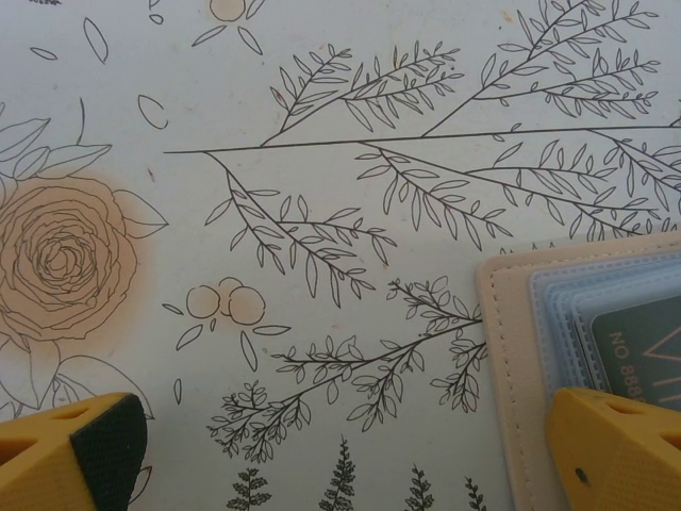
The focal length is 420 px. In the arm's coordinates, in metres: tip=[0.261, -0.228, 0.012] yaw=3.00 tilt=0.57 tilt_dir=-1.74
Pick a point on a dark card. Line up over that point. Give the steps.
Dark card: pixel (638, 335)
Where the gripper would land: (344, 405)
Offset right in the picture ≈ 0.066 m
Offset up in the picture ≈ 0.016 m
Picture right, in the arm's axes = (cos(yaw), sin(yaw)) = (cos(3.00), sin(3.00)) = (-0.990, 0.141)
Picture up, in the arm's axes = (-sin(yaw), cos(yaw)) = (-0.141, -0.990)
Move = offset right · picture right + offset up · picture up = 0.066 · (-0.990, 0.141) + 0.016 · (-0.141, -0.990) = (-0.068, -0.007) m
New position = tip + move = (0.261, -0.228) + (-0.068, -0.007) = (0.193, -0.235) m
Distance to move = √((-0.068)² + (-0.007)²) = 0.068 m
Already lined up (within 0.02 m)? 0.068 ≥ 0.02, so no
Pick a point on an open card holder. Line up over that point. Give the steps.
Open card holder: pixel (508, 362)
Where the gripper would land: (344, 405)
Offset right in the picture ≈ 0.039 m
Offset up in the picture ≈ 0.010 m
Picture right, in the arm's axes = (cos(yaw), sin(yaw)) = (cos(3.00), sin(3.00)) = (-0.990, 0.141)
Picture up, in the arm's axes = (-sin(yaw), cos(yaw)) = (-0.141, -0.990)
Move = offset right · picture right + offset up · picture up = 0.039 · (-0.990, 0.141) + 0.010 · (-0.141, -0.990) = (-0.040, -0.004) m
New position = tip + move = (0.261, -0.228) + (-0.040, -0.004) = (0.221, -0.232) m
Distance to move = √((-0.040)² + (-0.004)²) = 0.040 m
Already lined up (within 0.02 m)? 0.040 ≥ 0.02, so no
